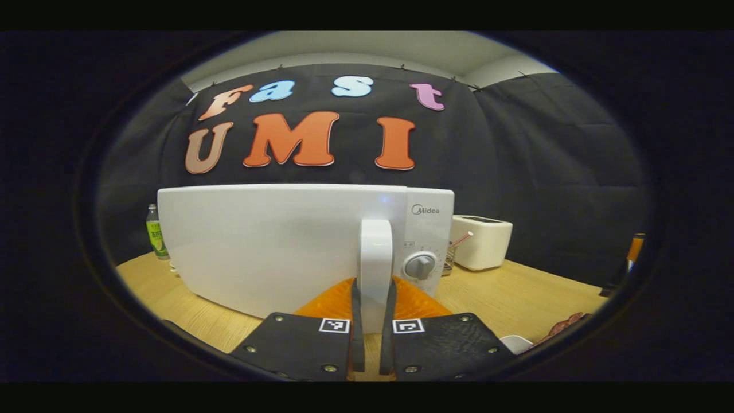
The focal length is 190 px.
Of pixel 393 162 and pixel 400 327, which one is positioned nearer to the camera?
pixel 400 327

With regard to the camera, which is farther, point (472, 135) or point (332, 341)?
point (472, 135)

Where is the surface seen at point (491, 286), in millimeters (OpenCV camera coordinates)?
(251, 175, 278)

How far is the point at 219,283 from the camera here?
143 mm

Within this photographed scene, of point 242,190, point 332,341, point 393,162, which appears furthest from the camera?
point 393,162

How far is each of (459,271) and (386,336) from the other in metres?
0.384

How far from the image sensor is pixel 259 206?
5.14 inches

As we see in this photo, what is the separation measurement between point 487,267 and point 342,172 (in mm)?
558

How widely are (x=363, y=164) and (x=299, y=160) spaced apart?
0.245 meters

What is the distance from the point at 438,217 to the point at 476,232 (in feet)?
0.853

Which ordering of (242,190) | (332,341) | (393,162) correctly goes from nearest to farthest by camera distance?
(332,341)
(242,190)
(393,162)

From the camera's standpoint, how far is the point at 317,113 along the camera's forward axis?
62.7 cm

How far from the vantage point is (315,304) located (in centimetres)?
9.8

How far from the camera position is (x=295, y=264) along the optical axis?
14.2 centimetres

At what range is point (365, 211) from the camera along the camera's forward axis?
13.8cm

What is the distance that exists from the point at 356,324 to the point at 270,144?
750mm

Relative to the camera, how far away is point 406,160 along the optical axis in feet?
2.030

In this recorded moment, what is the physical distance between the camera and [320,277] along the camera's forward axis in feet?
0.472

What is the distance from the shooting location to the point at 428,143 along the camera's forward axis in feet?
2.046

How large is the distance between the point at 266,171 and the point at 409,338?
0.732 metres

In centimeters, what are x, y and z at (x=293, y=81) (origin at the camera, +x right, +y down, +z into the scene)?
(-35.2, -69.9, 61.8)

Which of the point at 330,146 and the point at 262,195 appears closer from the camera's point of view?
the point at 262,195

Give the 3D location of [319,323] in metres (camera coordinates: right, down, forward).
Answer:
(-0.023, 0.063, 0.071)
